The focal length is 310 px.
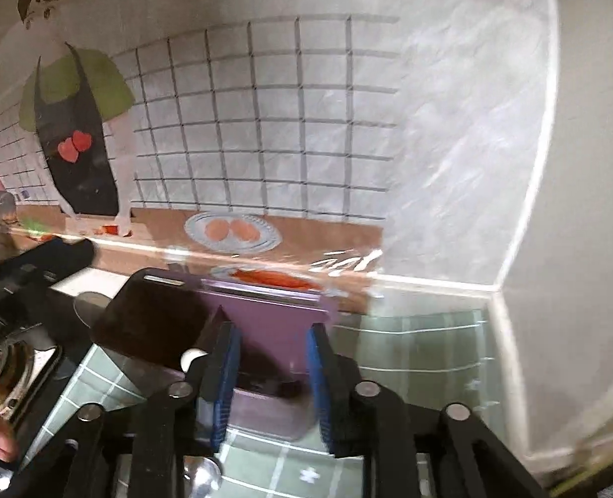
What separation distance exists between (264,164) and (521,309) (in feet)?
0.955

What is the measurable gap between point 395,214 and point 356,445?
24.4cm

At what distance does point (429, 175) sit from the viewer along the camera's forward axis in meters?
0.255

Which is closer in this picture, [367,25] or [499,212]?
[367,25]

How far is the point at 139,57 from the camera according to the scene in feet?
0.747

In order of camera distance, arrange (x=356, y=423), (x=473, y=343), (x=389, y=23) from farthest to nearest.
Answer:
(x=473, y=343)
(x=389, y=23)
(x=356, y=423)

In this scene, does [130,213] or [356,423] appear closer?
[356,423]

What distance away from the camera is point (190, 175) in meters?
0.305

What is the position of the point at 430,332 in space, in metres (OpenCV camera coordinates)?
(0.140, 0.092, 0.314)

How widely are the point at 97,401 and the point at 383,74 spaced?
420mm

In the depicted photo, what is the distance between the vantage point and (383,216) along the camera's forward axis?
0.289m

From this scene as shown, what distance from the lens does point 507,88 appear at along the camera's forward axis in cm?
18.9

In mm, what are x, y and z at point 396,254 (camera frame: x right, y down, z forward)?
(94, 5, 311)

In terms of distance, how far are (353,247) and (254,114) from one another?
0.164m

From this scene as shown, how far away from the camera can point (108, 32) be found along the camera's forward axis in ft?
0.687

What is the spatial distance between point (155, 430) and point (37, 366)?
1.235 feet

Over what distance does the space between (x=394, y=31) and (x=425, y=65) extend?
3.6 centimetres

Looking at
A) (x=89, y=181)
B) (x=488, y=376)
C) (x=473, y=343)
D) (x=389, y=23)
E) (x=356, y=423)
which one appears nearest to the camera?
(x=356, y=423)

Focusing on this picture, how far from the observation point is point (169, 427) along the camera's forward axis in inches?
2.30

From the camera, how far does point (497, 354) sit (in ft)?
0.820

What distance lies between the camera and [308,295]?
24.0 cm

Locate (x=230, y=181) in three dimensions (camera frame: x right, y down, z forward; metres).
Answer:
(-0.077, -0.069, 0.300)

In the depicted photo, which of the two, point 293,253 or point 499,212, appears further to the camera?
point 293,253
